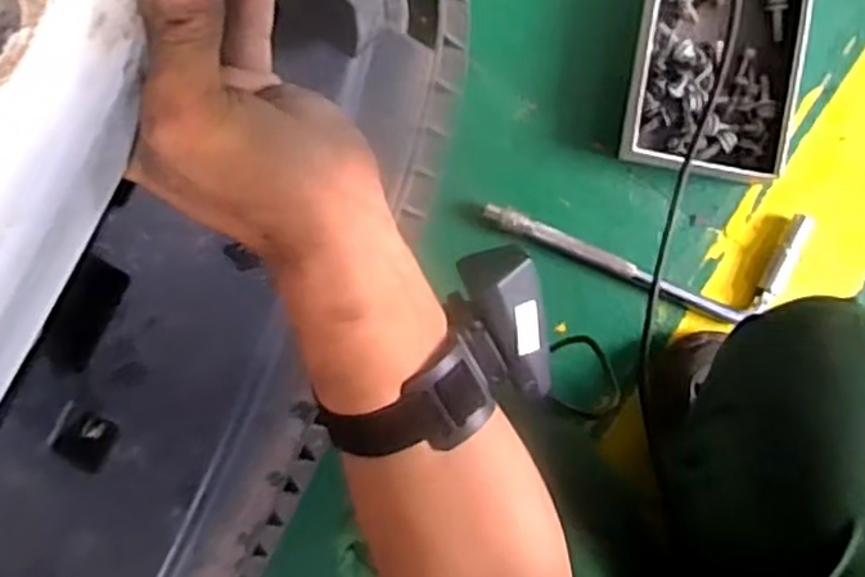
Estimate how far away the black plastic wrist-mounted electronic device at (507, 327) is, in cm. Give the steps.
Edges: (490, 248), (540, 397)
True size: about 7.1 cm
Size in pixels = sqrt((540 - 490)^2 + (397 - 248)^2) = 157 px
Focal length: about 830 px
Distance from the camera = focal length * true size / size in pixels = 830 * 7.1 / 157 = 37.5 cm
